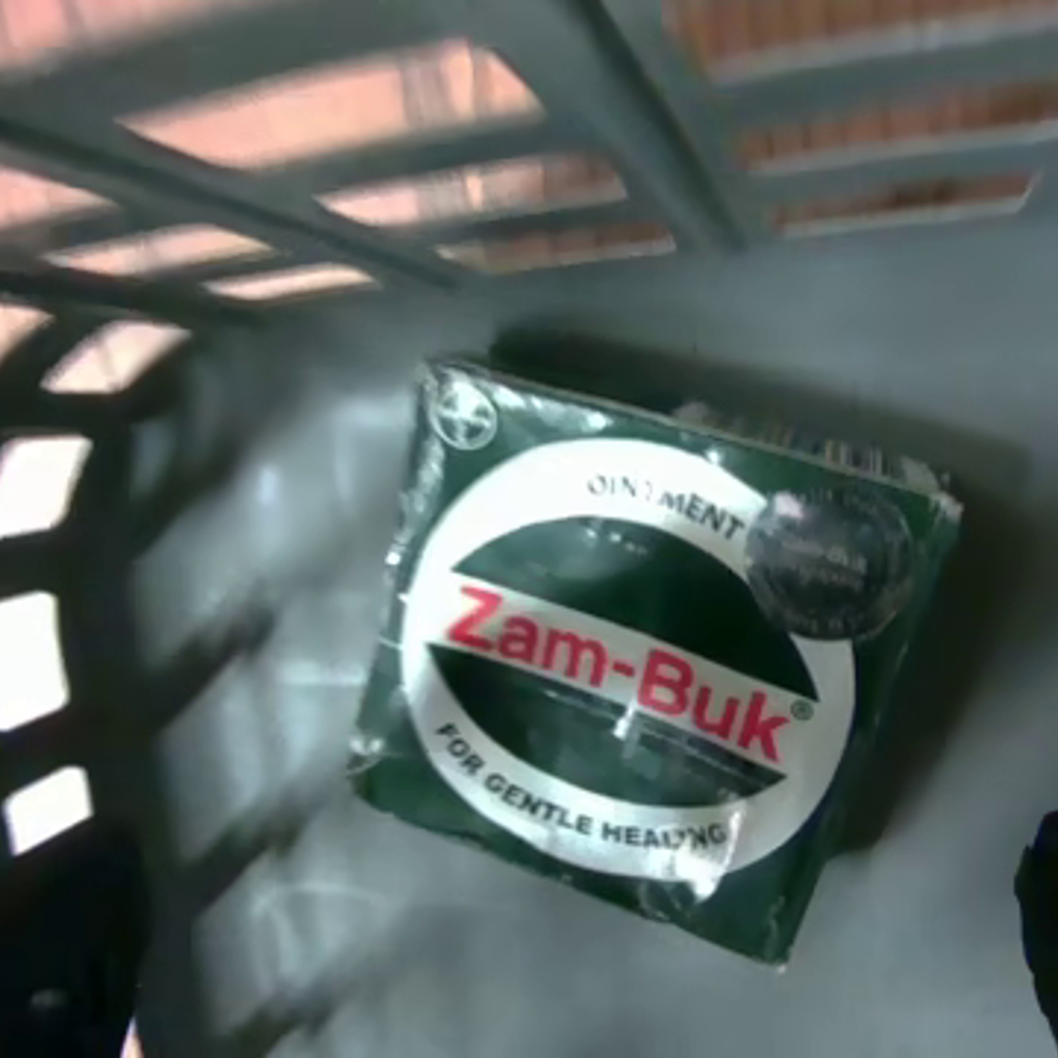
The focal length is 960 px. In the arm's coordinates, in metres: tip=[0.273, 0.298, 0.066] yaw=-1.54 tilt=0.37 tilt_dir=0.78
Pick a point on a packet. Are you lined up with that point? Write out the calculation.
Packet: at (668, 568)
Going straight down, the gripper lands at: (618, 765)
Error right in the picture ≈ 0.006 m
Error up in the picture ≈ 0.025 m
Picture right, in the arm's axes = (cos(yaw), sin(yaw)) = (cos(-1.54), sin(-1.54)) = (0.031, -1.000)
Picture up, in the arm's axes = (-sin(yaw), cos(yaw)) = (1.000, 0.031)
Move = error right × picture right + error up × picture up = 0.006 × (0.031, -1.000) + 0.025 × (1.000, 0.031) = (0.025, -0.005) m
New position = tip + move = (0.273, 0.298) + (0.025, -0.005) = (0.298, 0.293) m
Length of the move = √(0.025² + (-0.005)²) = 0.025 m
Lined up (within 0.02 m)? 0.025 ≥ 0.02, so no
